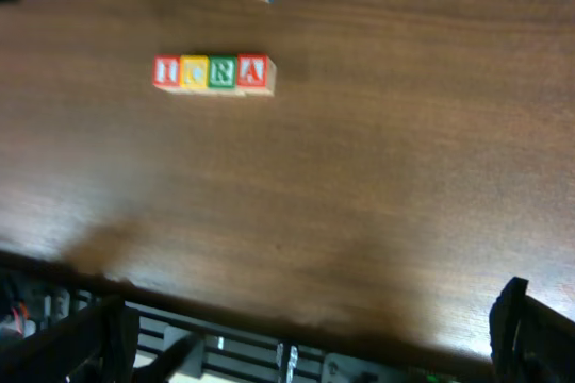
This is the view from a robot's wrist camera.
Input: Suppose the image is cut down the middle and the two halves trade places. Would the cube @ (194, 63) then sit in the left-hand half?
Output: no
Input: To grab the cube @ (194, 63), should the gripper move toward the right or left side of the image?
Output: left
